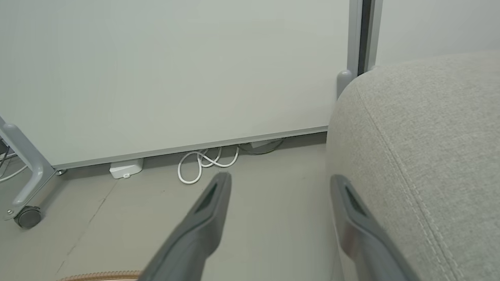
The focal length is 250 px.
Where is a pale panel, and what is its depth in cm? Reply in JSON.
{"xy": [162, 62], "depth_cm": 59.2}
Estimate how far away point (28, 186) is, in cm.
70.1
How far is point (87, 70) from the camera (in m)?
0.59
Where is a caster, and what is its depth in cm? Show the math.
Position in the image: (28, 216)
Endpoints: (19, 226), (38, 207)
Apparent span = sqrt((38 - 19)**2 + (226 - 207)**2) = 27 px
Physical span ~ 6.8 cm
Depth = focal length * physical span / apparent span = 250 * 6.8 / 27 = 63.0 cm
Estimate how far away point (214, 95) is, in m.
0.66
